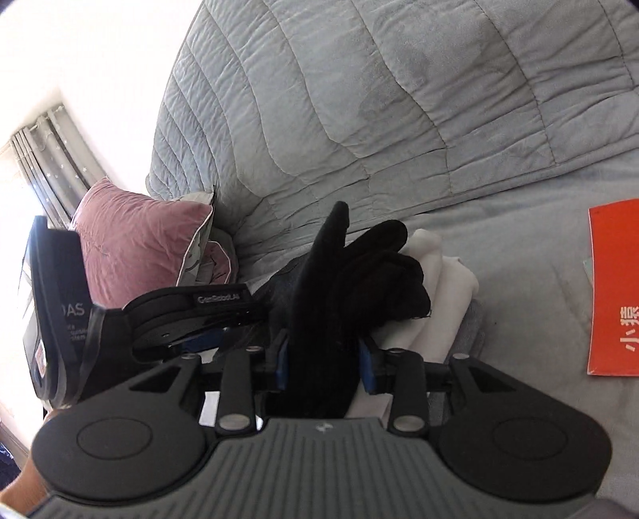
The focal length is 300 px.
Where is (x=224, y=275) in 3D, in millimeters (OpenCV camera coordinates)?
(-274, 30, 803)

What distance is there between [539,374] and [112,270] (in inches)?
27.99

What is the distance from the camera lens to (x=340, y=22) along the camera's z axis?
0.313m

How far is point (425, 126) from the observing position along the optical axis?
1.107 feet

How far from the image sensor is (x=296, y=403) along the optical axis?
4.83 inches

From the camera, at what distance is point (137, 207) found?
22.63 inches

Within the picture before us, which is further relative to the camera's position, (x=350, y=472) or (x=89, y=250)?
(x=89, y=250)

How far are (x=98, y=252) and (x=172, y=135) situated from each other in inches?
20.25

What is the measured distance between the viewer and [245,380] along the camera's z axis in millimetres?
76

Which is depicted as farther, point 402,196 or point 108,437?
point 402,196

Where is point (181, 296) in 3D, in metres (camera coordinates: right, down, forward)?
(-0.082, 0.018, 0.159)

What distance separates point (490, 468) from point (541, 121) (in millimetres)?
343

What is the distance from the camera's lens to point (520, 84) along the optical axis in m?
0.228

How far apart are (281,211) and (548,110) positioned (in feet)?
1.782

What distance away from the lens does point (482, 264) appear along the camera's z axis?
0.260 m

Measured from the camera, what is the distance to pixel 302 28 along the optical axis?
36.2cm

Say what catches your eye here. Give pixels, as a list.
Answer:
- white folded garment (435, 296)

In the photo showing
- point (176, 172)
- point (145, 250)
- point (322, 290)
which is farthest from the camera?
point (176, 172)
